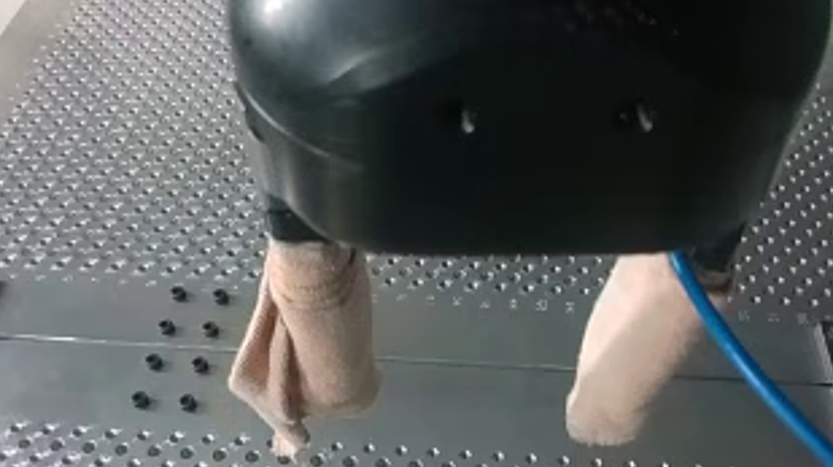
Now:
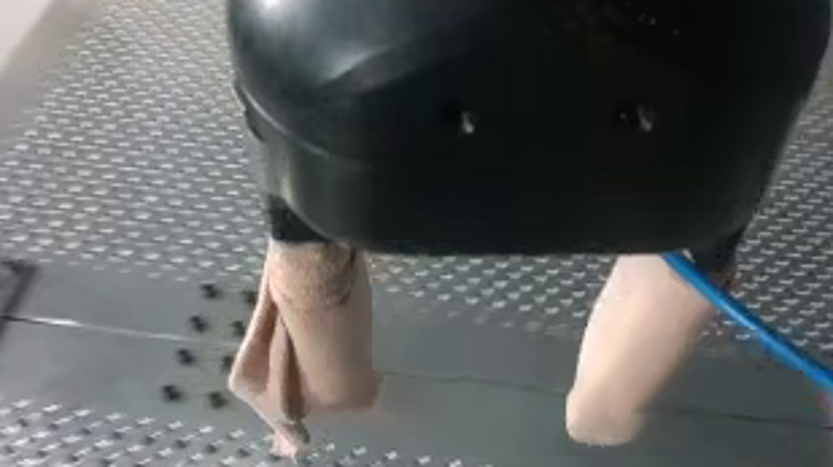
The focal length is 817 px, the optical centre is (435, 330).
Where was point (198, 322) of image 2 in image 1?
[167, 326]
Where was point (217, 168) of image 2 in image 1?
[186, 169]
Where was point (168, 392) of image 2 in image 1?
[139, 400]
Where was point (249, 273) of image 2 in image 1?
[222, 273]
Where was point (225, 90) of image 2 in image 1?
[193, 91]
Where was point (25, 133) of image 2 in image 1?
out of view
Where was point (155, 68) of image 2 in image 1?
[123, 75]
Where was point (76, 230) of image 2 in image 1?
[44, 242]
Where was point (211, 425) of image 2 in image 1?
[186, 429]
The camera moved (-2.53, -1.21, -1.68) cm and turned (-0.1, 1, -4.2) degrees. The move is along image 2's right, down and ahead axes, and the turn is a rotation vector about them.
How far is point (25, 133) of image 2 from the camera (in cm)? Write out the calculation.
Same point in image 1: out of view, so can't triangulate
Depth by eye ≈ 69.2 cm
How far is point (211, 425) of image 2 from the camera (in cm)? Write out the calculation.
Same point in image 1: (186, 429)
Lens distortion: small
Corrected for the turn = (186, 429) rotated by (0.1, -1, 4.2) degrees = (164, 409)
Parallax in x = 164 - 211 = -47 px
Pixels from centre = 164 - 435 = -271 px
Depth = (focal length · move right - pixels from centre · move ahead) / parallax = (817 · (-2.53) - (-271) · (-1.68)) / (-47) = (-2067.01 - 455.28) / (-47) = -2522.29 / (-47) = 53.7 cm
